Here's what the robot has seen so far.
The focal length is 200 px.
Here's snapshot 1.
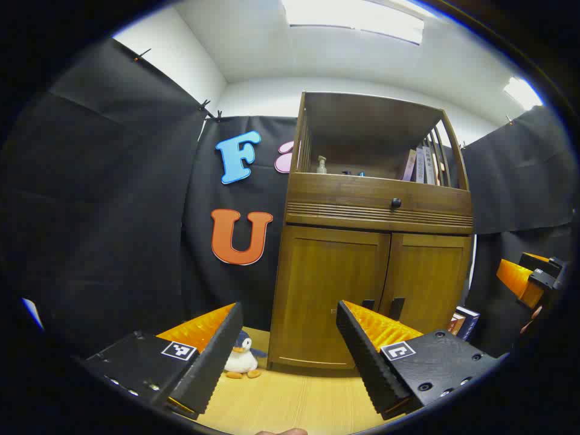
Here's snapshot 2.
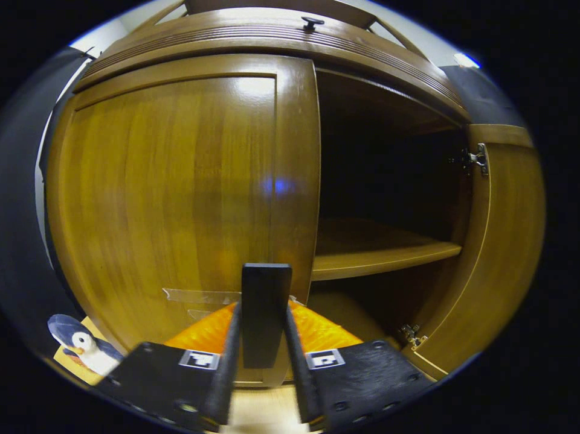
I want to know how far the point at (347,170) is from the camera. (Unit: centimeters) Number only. 48.1
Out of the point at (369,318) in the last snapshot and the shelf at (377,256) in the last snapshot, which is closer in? shelf at (377,256) in the last snapshot
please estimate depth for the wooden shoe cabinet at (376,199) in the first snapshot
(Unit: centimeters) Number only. 46.4
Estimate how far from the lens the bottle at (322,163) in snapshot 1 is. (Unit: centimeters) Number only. 82.8
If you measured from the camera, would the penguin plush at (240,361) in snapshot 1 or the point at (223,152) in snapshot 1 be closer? penguin plush at (240,361) in snapshot 1
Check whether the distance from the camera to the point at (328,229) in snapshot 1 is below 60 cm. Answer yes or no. yes
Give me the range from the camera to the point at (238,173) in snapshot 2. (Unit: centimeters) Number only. 13.0
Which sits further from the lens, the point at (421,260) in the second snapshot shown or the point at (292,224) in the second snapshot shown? point at (421,260) in the second snapshot shown
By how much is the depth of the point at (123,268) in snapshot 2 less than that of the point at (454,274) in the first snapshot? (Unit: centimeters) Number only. 25.6
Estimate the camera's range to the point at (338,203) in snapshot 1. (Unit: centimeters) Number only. 47.9
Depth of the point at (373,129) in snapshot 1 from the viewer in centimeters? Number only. 78.6
